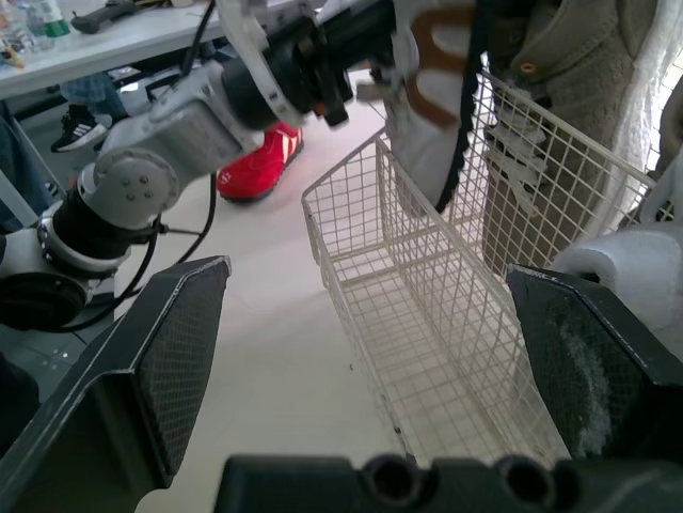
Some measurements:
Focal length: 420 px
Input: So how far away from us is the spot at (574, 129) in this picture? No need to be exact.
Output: 22 cm
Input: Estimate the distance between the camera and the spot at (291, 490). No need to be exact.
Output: 4 cm
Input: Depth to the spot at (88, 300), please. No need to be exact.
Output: 32 cm
